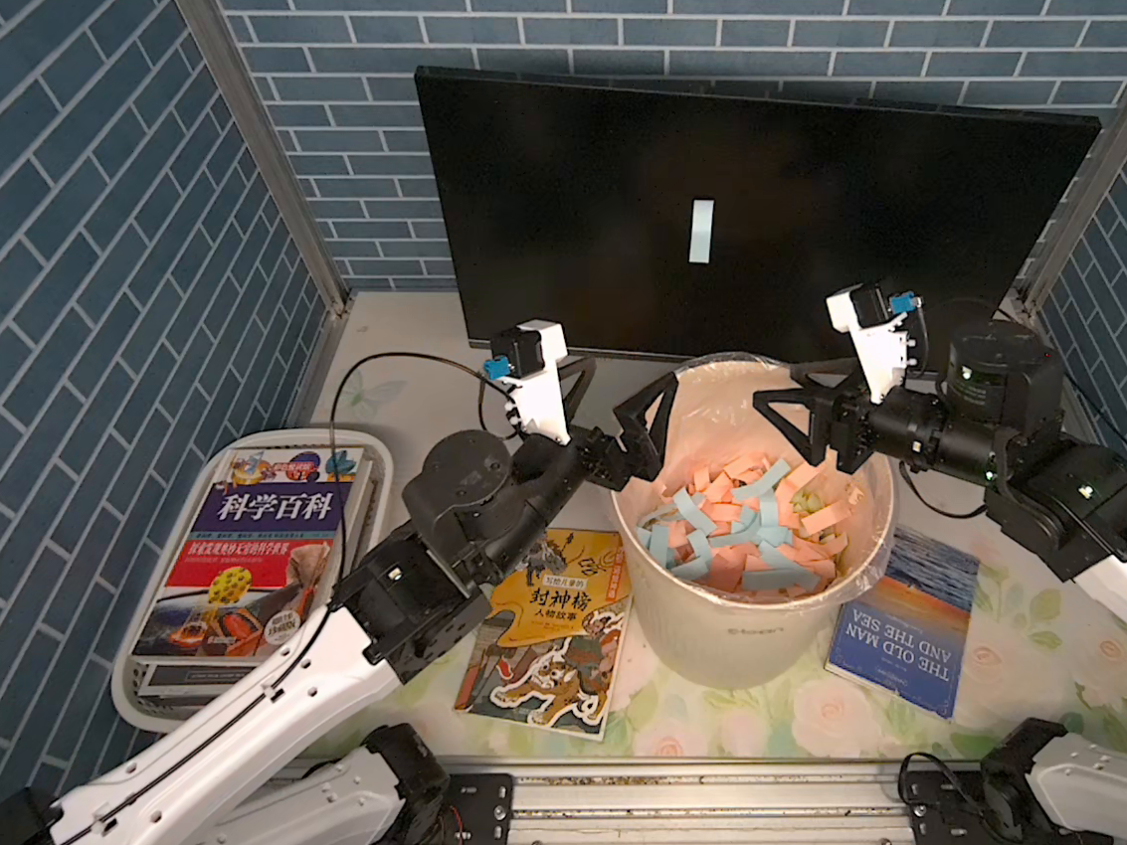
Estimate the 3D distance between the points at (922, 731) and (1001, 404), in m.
0.497
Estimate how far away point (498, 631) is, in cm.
86.5
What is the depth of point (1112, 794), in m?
0.567
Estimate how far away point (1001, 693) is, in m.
0.835
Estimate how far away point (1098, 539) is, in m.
0.457
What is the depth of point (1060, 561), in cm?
48.7
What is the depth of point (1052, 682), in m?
0.853
